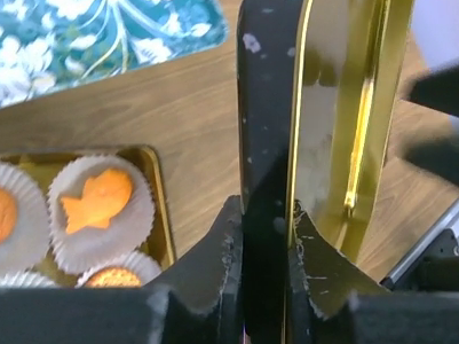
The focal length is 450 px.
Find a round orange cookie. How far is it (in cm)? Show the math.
Pixel: (112, 275)
Endpoints: (90, 276), (137, 276)
Apparent span = 137 - 90 = 47 px
Physical span ≈ 3.6 cm
Distance from the camera = focal length · physical span / apparent span = 450 · 3.6 / 47 = 34.5 cm
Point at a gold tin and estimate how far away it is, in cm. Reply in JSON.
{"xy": [44, 166], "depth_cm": 34.0}
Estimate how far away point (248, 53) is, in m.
0.093
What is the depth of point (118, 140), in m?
0.391
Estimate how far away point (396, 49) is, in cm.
24.1
